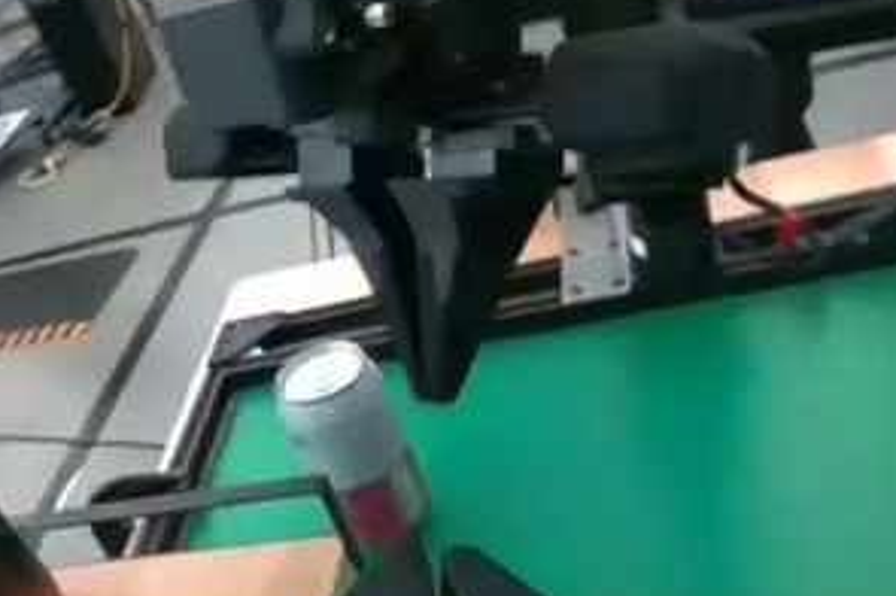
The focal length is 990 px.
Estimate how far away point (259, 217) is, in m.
3.044
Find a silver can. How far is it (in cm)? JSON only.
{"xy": [338, 418], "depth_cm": 55.2}
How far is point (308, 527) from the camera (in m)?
0.652
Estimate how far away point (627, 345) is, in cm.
68.6
